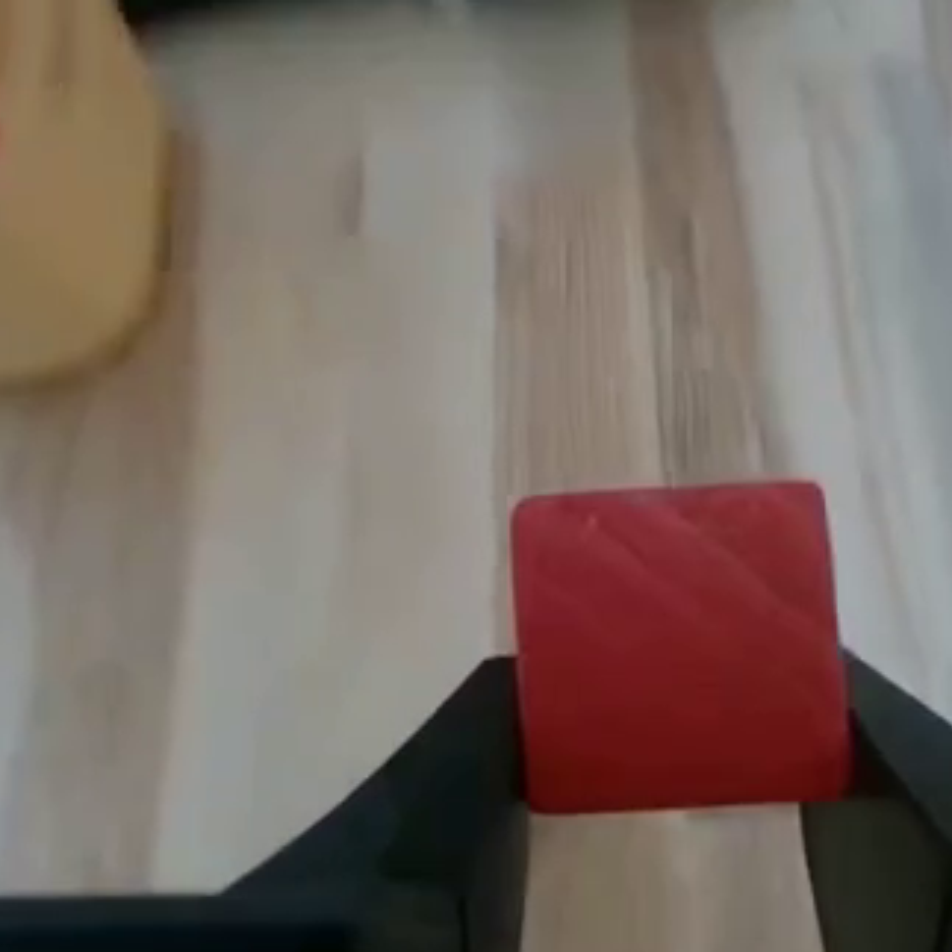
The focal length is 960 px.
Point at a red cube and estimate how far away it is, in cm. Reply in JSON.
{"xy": [676, 649], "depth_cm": 8.7}
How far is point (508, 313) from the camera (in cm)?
27.2
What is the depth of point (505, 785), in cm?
8.1
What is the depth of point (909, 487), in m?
0.228
